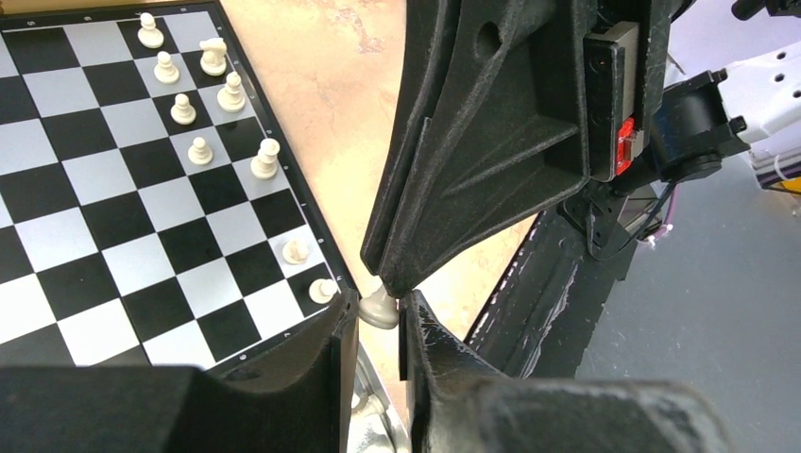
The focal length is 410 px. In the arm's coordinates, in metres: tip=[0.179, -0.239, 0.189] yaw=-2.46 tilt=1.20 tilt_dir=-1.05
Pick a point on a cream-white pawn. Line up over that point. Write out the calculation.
Cream-white pawn: at (265, 160)
Where the gripper would land: (385, 298)
Offset right in the picture ~ -0.044 m
Offset up in the picture ~ 0.114 m
Picture right, in the arm's axes = (cos(yaw), sin(yaw)) = (cos(-2.46), sin(-2.46)) = (-0.777, -0.630)
Picture up, in the arm's axes = (-sin(yaw), cos(yaw)) = (0.630, -0.777)
Move = offset right * picture right + offset up * picture up = -0.044 * (-0.777, -0.630) + 0.114 * (0.630, -0.777) = (0.106, -0.061) m
Target = tip + move = (0.179, -0.239) + (0.106, -0.061) = (0.285, -0.300) m
Distance to move = sqrt(0.106**2 + (-0.061)**2) = 0.122 m
Lined up to begin with (within 0.02 m)? 0.122 >= 0.02, so no
